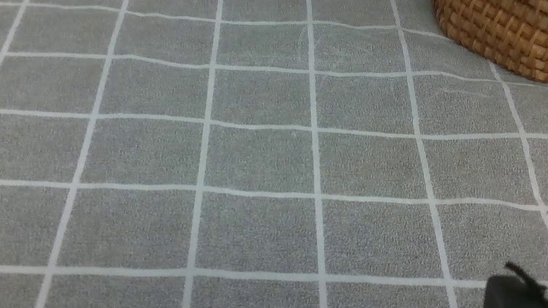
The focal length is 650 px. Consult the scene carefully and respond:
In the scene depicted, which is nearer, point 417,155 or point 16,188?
point 16,188

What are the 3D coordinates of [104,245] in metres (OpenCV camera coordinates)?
(-0.062, 0.034, 0.244)

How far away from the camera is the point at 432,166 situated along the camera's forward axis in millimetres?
283

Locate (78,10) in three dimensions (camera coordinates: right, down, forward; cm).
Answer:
(-10.1, -7.4, 34.5)

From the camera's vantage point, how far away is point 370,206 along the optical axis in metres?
0.265

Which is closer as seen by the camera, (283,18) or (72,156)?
(72,156)

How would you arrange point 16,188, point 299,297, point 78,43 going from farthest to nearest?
point 78,43 > point 16,188 > point 299,297

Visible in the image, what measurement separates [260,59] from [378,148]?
0.261 ft

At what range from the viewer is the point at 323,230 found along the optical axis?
0.255m

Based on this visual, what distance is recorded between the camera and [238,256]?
0.801 feet

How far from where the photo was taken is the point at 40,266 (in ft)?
0.775

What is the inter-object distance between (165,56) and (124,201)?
3.67 inches

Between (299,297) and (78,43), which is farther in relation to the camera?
(78,43)

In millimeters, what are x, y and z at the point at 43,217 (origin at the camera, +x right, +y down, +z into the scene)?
(-86, 24, 251)

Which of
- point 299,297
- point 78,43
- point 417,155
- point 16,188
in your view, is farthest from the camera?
point 78,43

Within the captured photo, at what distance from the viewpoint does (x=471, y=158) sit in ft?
0.945

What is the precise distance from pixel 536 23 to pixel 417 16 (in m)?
0.071

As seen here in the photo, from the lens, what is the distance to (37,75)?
307 millimetres

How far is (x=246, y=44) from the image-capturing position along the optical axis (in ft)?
1.100

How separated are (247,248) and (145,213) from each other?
4.3cm

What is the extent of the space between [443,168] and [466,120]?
1.41 inches

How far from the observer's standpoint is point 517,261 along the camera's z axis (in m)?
0.251

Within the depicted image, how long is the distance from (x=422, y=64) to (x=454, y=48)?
25 mm
